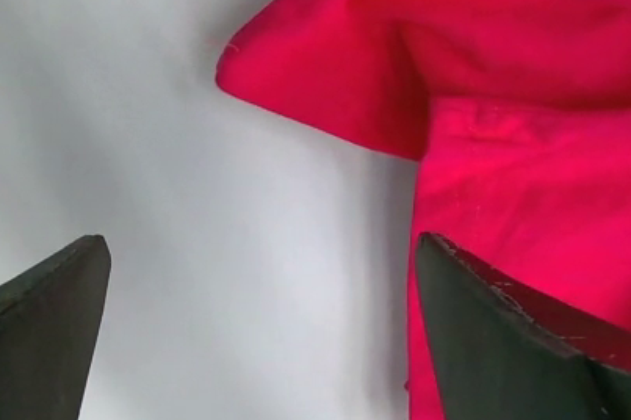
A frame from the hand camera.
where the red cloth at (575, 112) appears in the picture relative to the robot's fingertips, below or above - Above.
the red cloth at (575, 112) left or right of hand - Right.
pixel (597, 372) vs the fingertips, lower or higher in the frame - Lower.
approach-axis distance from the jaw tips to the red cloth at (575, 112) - 6.9 cm.
